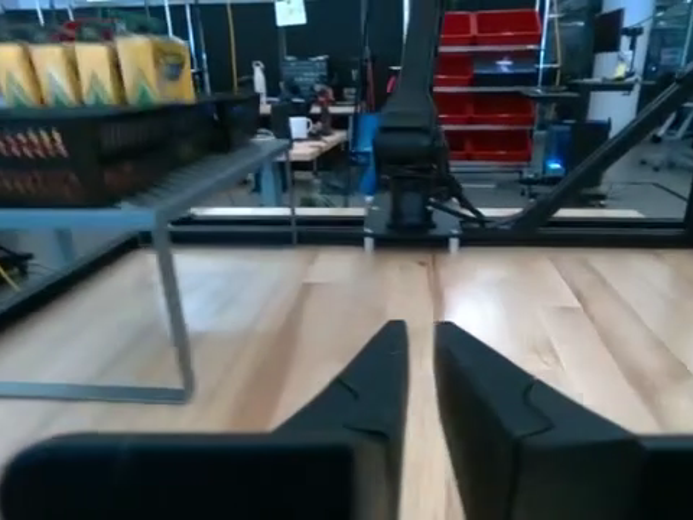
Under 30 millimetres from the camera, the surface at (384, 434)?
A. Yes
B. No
B
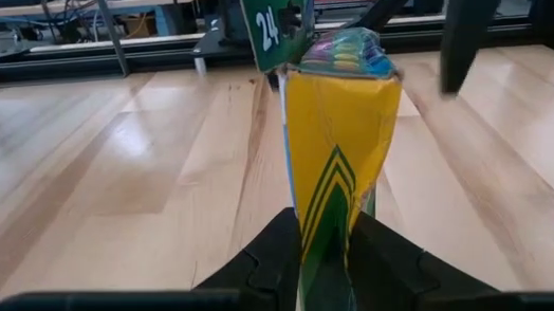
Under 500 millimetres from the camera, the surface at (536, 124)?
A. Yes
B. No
A
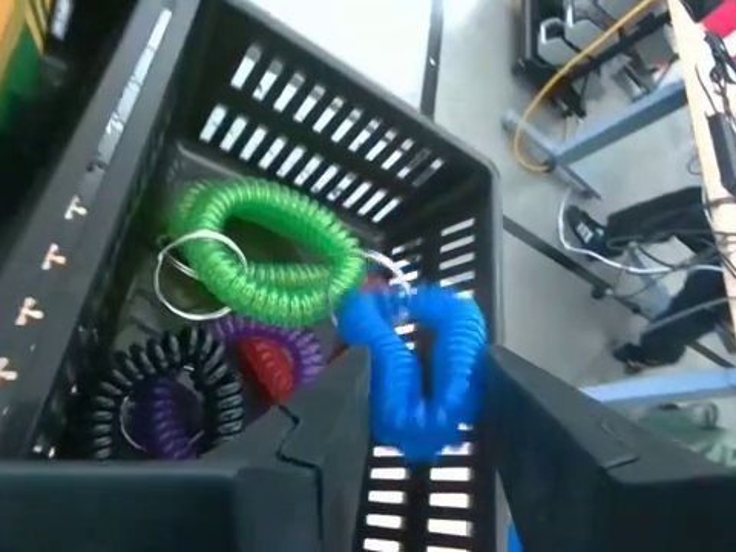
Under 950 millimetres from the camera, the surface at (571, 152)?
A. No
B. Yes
A
